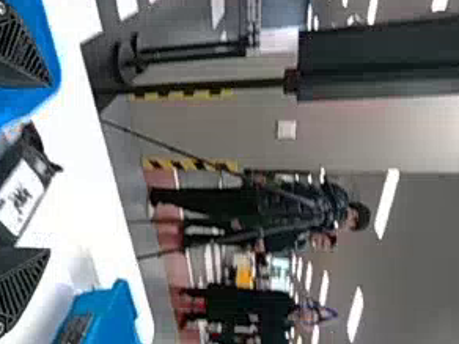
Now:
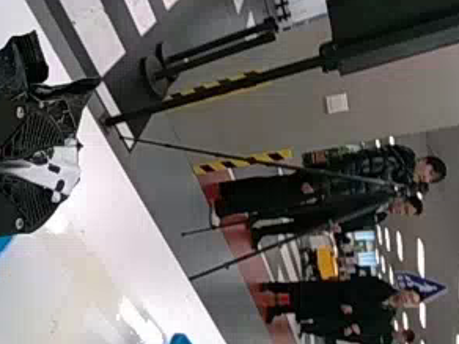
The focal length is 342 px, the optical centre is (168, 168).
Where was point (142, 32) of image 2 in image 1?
[122, 16]
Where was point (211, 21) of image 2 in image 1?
[188, 27]
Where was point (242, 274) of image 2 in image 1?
[167, 276]
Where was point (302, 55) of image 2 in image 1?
[266, 75]
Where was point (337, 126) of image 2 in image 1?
[281, 150]
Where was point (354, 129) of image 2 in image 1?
[294, 156]
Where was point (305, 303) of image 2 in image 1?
[217, 308]
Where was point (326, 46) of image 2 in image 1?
[290, 71]
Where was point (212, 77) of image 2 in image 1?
[179, 77]
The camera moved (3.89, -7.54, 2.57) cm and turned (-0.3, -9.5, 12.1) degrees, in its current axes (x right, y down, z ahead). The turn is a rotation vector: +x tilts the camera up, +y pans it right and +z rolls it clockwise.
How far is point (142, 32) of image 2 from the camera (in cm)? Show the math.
Match in image 1: (122, 16)
Lens distortion: small
Corrected for the turn = (122, 16) rotated by (0.3, 9.5, -12.1) degrees = (148, 23)
Shift in y = 23 - 32 = -9 px, too small to triangulate
Depth by eye ≈ 251.9 cm
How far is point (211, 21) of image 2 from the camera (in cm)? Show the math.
Match in image 1: (188, 27)
Lens distortion: small
Corrected for the turn = (188, 27) rotated by (0.3, 9.5, -12.1) degrees = (214, 15)
Shift in y = 15 - 21 = -6 px, too small to triangulate
Depth by eye ≈ 439.4 cm
